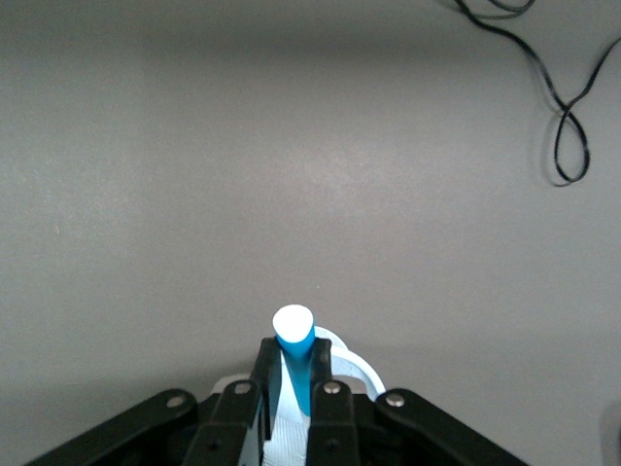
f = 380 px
**Question:** What distance separates the blue felt-tip marker at 293,360 from the camera?
**Answer:** 159 mm

**Question:** does the camera sit more than 200 mm from the surface at 451,82
Return a boolean.
**Answer:** true

**Question:** Let me know the depth of the surface at 162,17.
**Answer:** 332 mm

**Question:** Out of the surface at 516,144 and the surface at 120,212, which is closer in?
**Answer:** the surface at 120,212

**Question:** Where along the depth axis is the surface at 338,60, counting from the camera?
**Answer:** 348 mm

